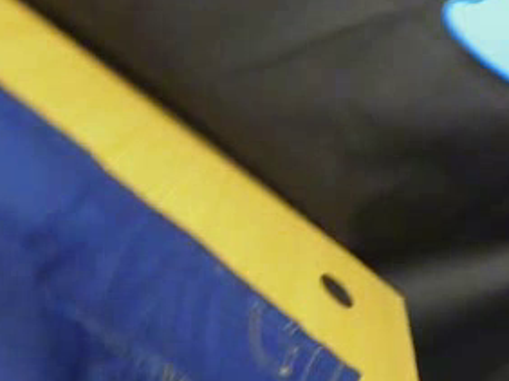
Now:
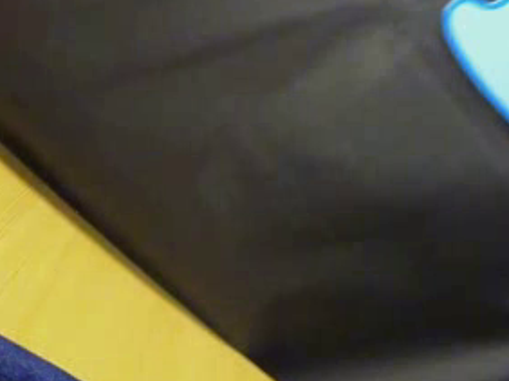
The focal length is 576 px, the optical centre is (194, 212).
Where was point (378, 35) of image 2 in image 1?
[404, 29]
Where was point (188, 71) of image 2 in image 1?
[289, 61]
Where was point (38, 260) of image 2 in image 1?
[210, 180]
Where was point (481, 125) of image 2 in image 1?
[480, 80]
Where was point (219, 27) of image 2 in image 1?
[304, 33]
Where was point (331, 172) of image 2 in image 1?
[385, 117]
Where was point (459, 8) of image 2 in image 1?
[454, 5]
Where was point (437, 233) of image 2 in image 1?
[465, 155]
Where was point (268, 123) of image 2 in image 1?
[341, 89]
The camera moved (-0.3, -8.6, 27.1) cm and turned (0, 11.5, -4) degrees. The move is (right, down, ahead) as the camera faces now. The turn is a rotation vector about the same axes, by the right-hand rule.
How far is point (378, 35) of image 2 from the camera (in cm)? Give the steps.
Match in image 1: (404, 29)
Lens distortion: too large to triangulate
Estimated depth ≈ 39.7 cm
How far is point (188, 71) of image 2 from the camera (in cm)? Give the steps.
Match in image 1: (289, 61)
Lens distortion: too large to triangulate
Estimated depth ≈ 41.4 cm
